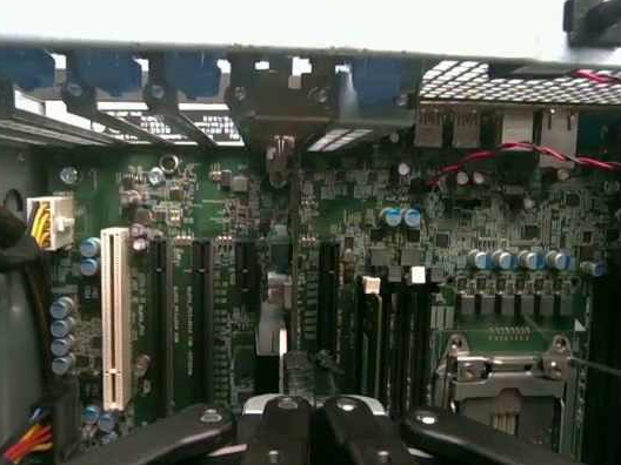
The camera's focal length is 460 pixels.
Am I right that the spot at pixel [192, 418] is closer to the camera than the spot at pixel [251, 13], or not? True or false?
False.
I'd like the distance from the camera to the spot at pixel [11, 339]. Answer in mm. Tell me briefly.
199 millimetres.
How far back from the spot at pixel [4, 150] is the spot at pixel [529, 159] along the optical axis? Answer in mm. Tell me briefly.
Depth difference is 48 millimetres.
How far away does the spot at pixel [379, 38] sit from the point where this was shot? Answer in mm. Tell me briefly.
Depth: 76 millimetres.
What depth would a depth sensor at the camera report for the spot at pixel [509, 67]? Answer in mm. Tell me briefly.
Approximately 97 millimetres.
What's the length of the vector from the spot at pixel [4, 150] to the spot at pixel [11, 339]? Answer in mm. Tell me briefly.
About 84 millimetres, straight-line.
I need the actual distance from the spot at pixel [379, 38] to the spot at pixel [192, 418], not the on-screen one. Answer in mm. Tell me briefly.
That's roughly 84 millimetres.
